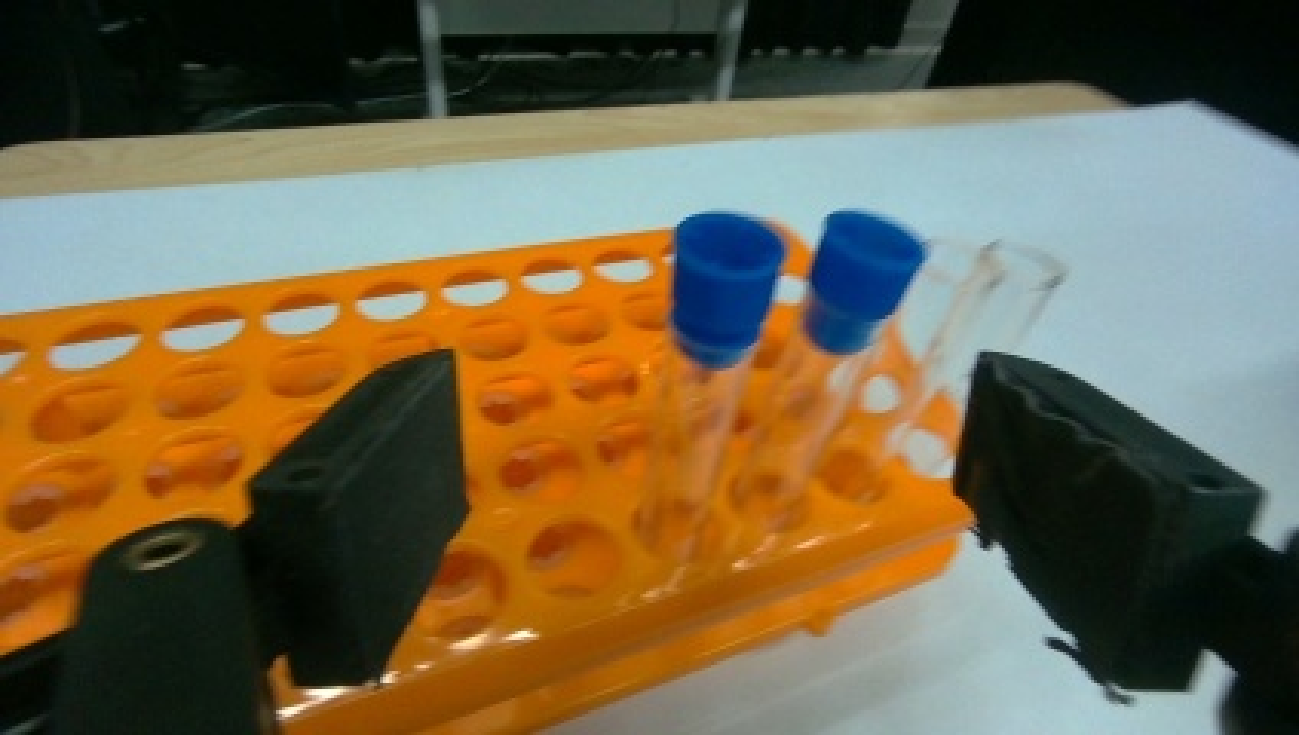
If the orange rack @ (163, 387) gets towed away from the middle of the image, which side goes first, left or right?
left
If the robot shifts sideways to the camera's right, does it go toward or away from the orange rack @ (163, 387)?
away from
